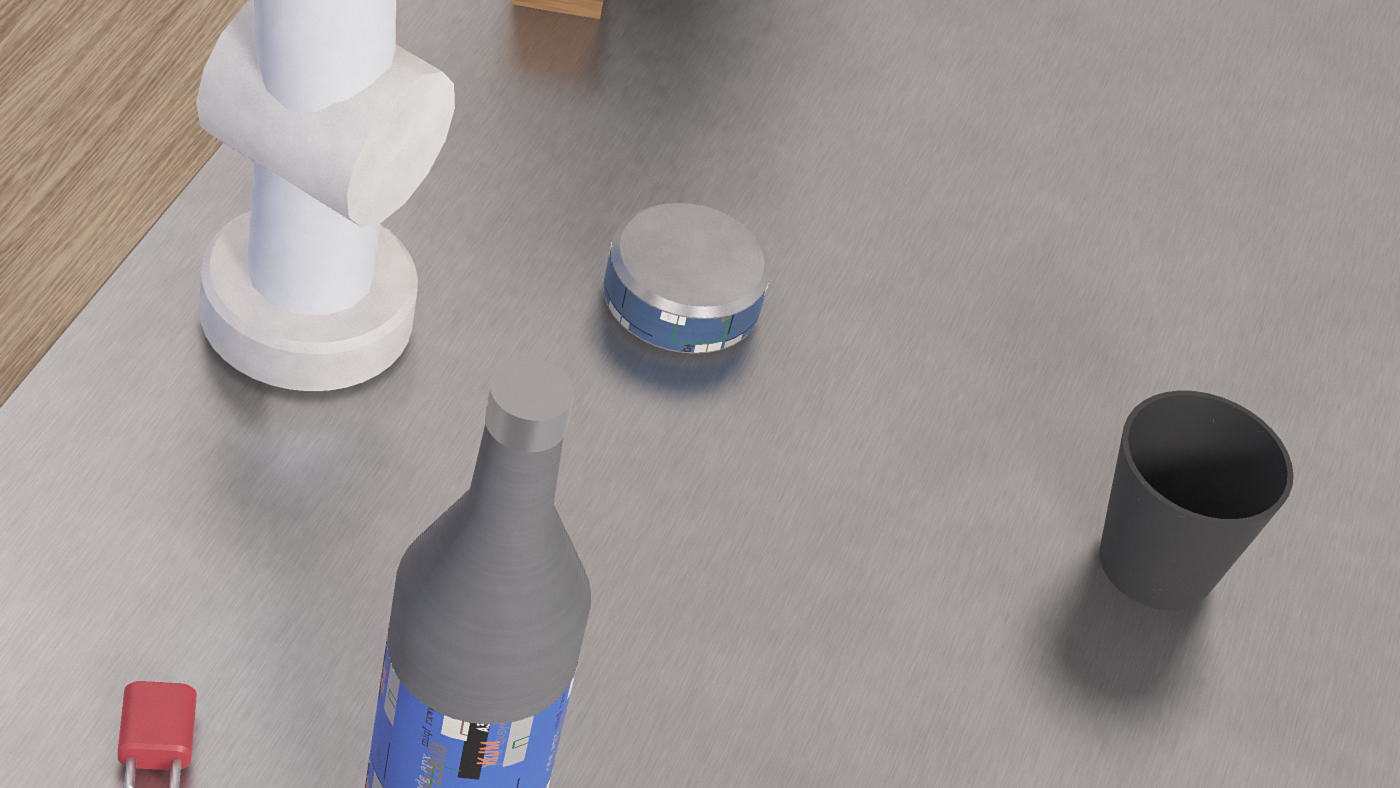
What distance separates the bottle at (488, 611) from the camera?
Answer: ~3.3 ft
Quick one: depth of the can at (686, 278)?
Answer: ~4.5 ft
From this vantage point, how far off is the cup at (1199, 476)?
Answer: ~4.4 ft
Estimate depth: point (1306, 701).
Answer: ~4.3 ft
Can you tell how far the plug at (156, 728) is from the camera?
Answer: ~3.8 ft
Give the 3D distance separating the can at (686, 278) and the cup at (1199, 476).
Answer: ~0.9 ft
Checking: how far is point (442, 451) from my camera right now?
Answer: ~4.3 ft
